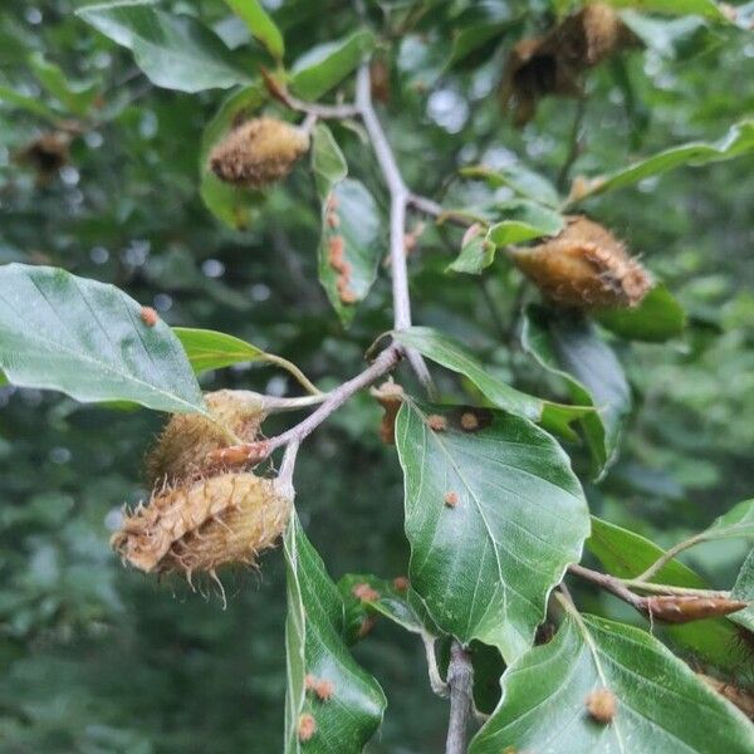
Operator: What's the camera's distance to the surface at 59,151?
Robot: Maybe 339 millimetres.
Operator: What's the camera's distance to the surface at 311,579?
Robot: Maybe 188 millimetres.
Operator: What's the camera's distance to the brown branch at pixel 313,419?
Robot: Maybe 189 millimetres.
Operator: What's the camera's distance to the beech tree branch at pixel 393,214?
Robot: Maybe 248 millimetres.
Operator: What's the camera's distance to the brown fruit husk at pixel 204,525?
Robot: Maybe 177 millimetres.
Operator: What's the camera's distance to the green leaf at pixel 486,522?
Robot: Maybe 190 millimetres.
